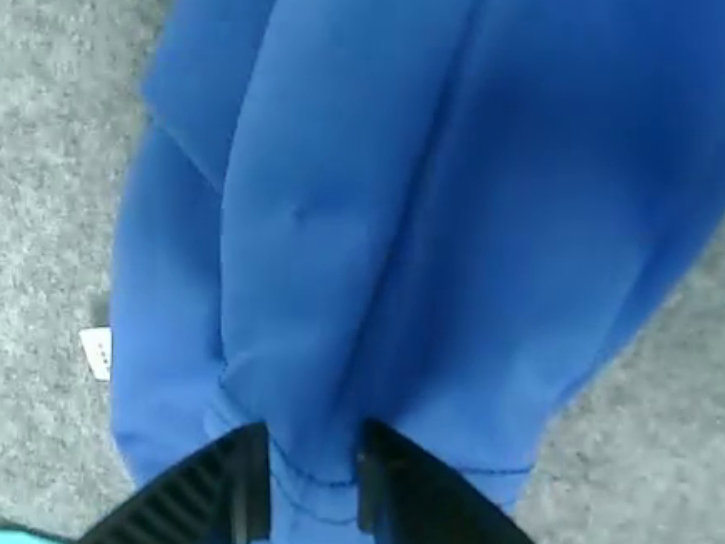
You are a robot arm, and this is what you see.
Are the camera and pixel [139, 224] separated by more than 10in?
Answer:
no
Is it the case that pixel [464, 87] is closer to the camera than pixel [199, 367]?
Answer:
yes
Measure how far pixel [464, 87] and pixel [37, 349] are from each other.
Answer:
~4.4in
